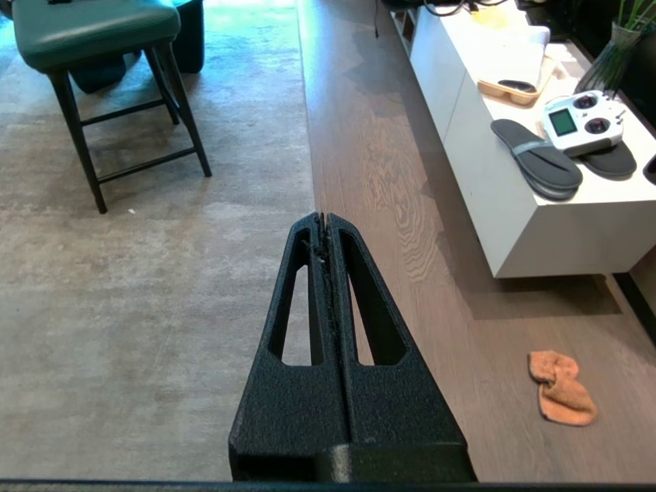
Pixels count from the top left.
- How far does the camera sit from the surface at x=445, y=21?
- 159 centimeters.
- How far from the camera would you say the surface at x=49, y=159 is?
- 165 centimeters.
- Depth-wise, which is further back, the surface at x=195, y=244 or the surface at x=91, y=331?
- The surface at x=195, y=244.
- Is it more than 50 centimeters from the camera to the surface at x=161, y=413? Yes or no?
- Yes.
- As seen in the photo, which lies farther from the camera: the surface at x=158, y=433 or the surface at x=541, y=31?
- The surface at x=541, y=31.
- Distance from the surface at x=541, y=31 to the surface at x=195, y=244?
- 124 centimeters.
